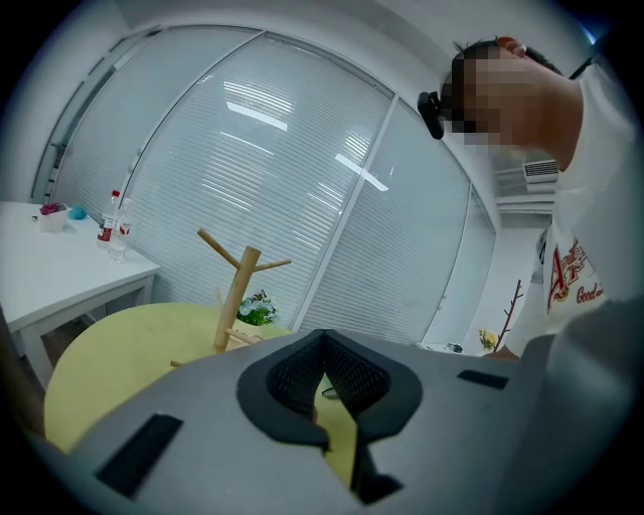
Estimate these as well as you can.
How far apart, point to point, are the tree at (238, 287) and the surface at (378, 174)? 0.868 metres
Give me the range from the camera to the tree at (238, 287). 0.186 metres
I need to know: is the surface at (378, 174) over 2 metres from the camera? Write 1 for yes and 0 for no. 0
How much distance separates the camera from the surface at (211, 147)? 0.510 metres
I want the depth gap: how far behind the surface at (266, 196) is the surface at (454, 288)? 0.462 metres
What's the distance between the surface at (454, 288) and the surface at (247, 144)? 1.785 metres
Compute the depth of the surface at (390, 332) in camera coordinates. 0.915 metres
